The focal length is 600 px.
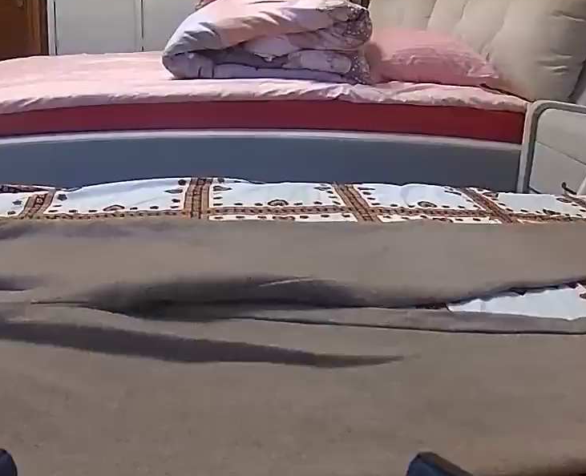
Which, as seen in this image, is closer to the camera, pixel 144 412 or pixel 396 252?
pixel 144 412

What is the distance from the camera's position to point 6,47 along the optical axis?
152.13 inches

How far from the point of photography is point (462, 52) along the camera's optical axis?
1603 millimetres

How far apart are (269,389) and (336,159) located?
3.498 ft

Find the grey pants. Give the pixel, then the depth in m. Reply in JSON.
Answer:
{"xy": [230, 381], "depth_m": 0.362}

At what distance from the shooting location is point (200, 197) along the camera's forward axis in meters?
0.76

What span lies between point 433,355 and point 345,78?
1.24 meters

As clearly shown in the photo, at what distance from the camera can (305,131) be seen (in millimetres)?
1398

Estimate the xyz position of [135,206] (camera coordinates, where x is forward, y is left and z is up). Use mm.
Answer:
(709, 189, 40)

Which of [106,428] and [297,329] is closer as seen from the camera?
[106,428]

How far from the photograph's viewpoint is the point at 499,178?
4.844 ft

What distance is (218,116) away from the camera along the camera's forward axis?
4.483 feet

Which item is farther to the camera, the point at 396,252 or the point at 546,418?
the point at 396,252

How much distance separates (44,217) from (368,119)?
935 millimetres

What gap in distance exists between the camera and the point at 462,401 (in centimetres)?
36.3

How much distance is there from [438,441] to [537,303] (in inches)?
9.74

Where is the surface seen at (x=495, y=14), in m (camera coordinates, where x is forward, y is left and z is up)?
(1.727, -0.647, 0.713)

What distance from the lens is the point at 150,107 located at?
4.384ft
